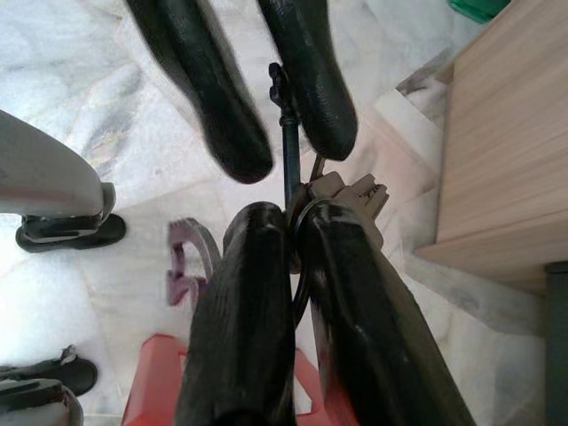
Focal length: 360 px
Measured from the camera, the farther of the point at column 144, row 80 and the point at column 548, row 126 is the point at column 144, row 80.
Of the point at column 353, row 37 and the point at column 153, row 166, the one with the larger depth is the point at column 353, row 37.
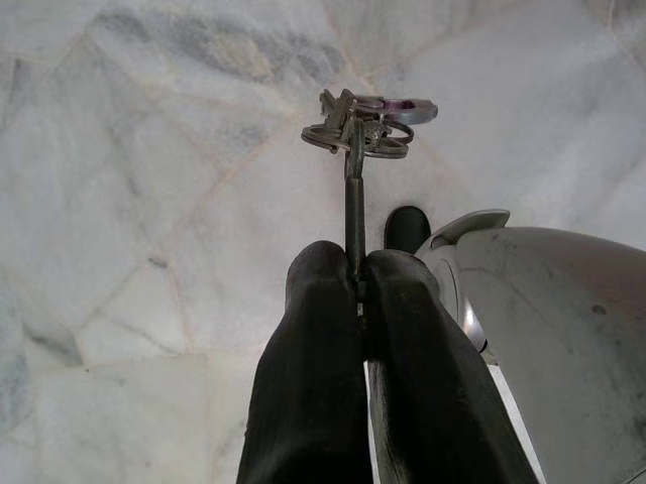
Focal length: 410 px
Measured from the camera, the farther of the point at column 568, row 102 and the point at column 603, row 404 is the point at column 568, row 102.
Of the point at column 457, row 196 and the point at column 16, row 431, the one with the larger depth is the point at column 16, row 431.
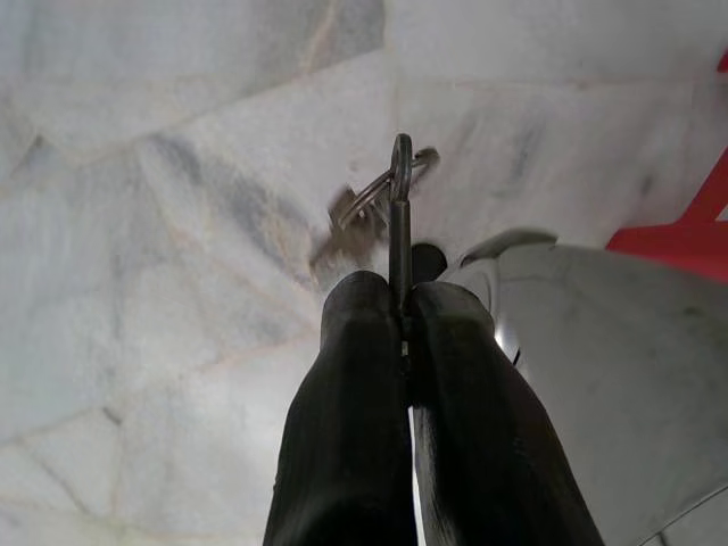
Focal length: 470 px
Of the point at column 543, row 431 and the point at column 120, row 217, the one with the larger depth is the point at column 120, row 217.
